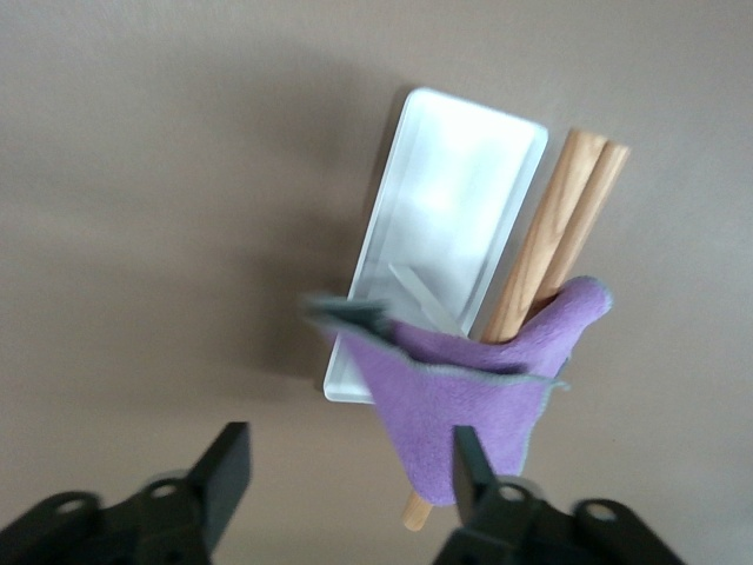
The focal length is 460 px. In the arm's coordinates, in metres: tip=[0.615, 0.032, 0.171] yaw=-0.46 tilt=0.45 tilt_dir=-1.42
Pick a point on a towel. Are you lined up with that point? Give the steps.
Towel: at (432, 381)
Where the gripper would land: (295, 270)
Error right in the image: about 0.051 m
Error up in the image: about -0.013 m
Image right, in the arm's axes = (cos(yaw), sin(yaw)) = (cos(-0.46), sin(-0.46)) = (0.896, -0.444)
Image up, in the arm's axes = (-sin(yaw), cos(yaw)) = (0.444, 0.896)
Move = error right * image right + error up * image up = 0.051 * (0.896, -0.444) + (-0.013) * (0.444, 0.896) = (0.040, -0.034) m
New position = tip + move = (0.615, 0.032) + (0.040, -0.034) = (0.655, -0.002) m
Length of the move = sqrt(0.040^2 + (-0.034)^2) = 0.052 m
Lined up (within 0.02 m)? 0.052 >= 0.02, so no
